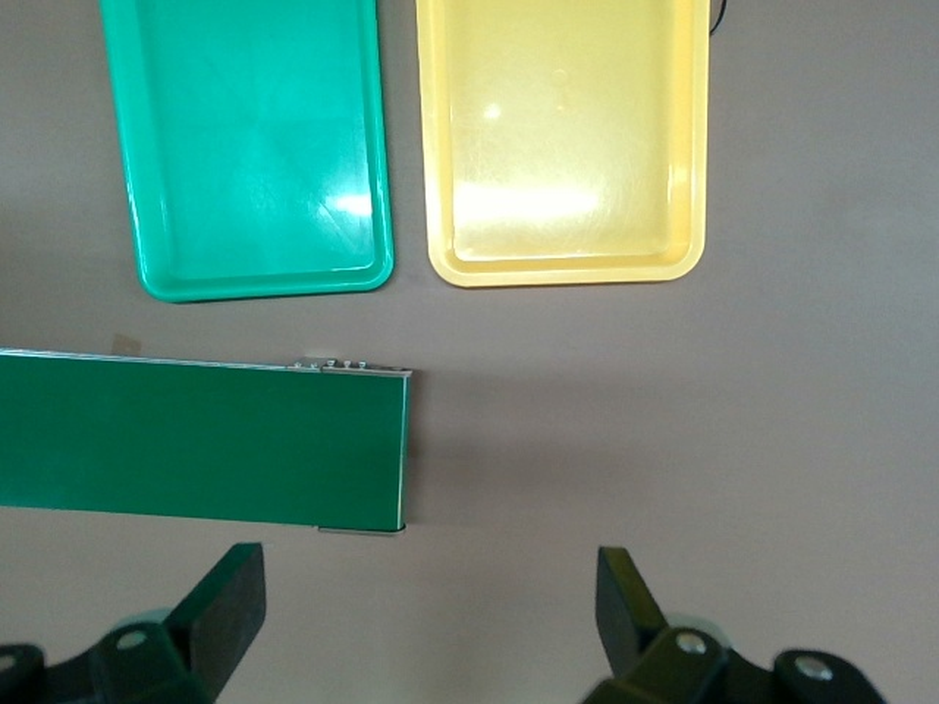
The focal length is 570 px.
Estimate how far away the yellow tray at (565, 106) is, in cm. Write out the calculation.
True size ≈ 26.3 cm
Edge pixels: (424, 143), (704, 143)
Size in pixels = 704 − 424 = 280 px
Distance from the camera = focal length × true size ÷ size in pixels = 570 × 26.3 ÷ 280 = 53.5 cm
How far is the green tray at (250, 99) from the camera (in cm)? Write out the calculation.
True size ≈ 25.0 cm
Edge pixels: (122, 153), (383, 134)
Size in pixels = √((383 − 122)² + (153 − 134)²) = 262 px
Distance from the camera = focal length × true size ÷ size in pixels = 570 × 25.0 ÷ 262 = 54.4 cm
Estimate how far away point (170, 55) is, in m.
0.55
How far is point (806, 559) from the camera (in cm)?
60.9
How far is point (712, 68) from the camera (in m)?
0.54
